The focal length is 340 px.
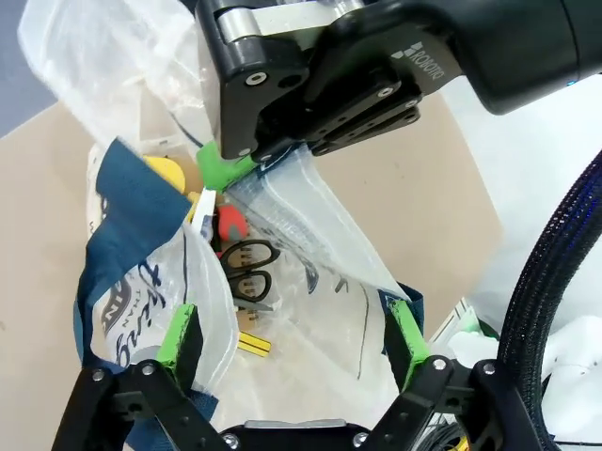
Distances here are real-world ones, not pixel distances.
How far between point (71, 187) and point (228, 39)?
0.37 m

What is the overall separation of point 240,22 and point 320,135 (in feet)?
0.20

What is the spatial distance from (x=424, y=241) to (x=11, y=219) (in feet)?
2.08

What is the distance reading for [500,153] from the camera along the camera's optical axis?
2.549 feet

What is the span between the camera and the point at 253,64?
61 mm

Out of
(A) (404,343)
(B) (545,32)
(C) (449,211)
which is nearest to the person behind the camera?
(B) (545,32)

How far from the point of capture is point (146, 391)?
87 mm

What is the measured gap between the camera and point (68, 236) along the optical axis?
331 millimetres

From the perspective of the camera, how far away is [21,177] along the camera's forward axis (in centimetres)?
30.7

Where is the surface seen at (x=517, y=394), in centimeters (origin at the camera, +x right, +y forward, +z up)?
(6.7, 7.8, -4.8)

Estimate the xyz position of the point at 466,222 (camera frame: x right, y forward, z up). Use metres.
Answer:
(0.365, 0.660, 0.022)

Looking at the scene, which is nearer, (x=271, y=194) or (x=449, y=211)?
(x=271, y=194)

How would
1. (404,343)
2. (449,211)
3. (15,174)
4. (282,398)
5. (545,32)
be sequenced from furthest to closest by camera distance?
(449,211), (282,398), (15,174), (404,343), (545,32)

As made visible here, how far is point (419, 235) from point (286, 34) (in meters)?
0.57

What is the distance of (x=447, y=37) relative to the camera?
70 millimetres

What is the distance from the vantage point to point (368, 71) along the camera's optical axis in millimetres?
84

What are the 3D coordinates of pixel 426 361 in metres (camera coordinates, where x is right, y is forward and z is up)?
(0.044, 0.101, -0.042)

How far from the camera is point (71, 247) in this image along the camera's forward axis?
33.2 centimetres

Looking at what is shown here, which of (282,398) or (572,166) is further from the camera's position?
(572,166)

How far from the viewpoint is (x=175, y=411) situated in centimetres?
8.1

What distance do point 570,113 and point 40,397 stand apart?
109.1 cm

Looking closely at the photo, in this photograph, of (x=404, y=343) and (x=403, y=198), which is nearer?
(x=404, y=343)

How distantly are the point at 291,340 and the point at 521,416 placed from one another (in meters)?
0.39
